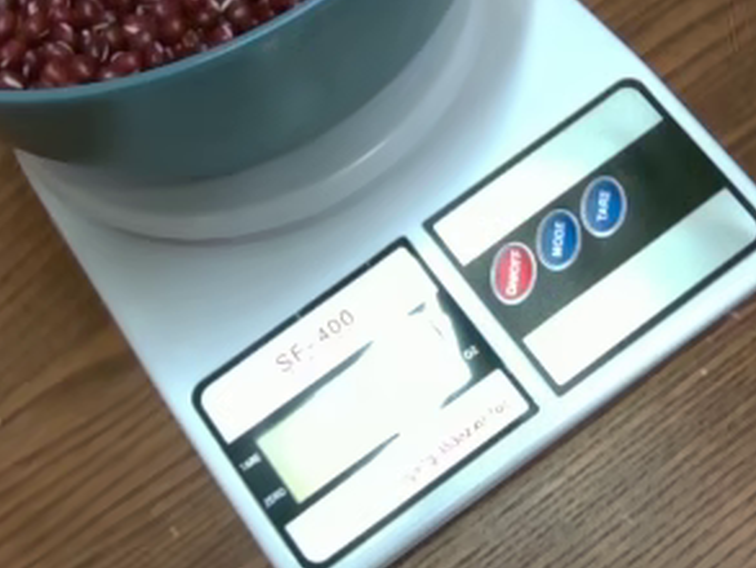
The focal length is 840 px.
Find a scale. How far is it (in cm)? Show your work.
Position in the image: (393, 300)
Endpoints: (160, 391), (639, 63)
Apparent size = sqrt((639 - 160)**2 + (391 - 63)**2) = 581 px
Actual size ~ 15.0 cm
Depth = focal length * actual size / apparent size = 840 * 15.0 / 581 = 21.7 cm
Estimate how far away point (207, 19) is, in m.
0.208
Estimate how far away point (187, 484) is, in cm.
22.5
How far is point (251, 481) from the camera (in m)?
0.204
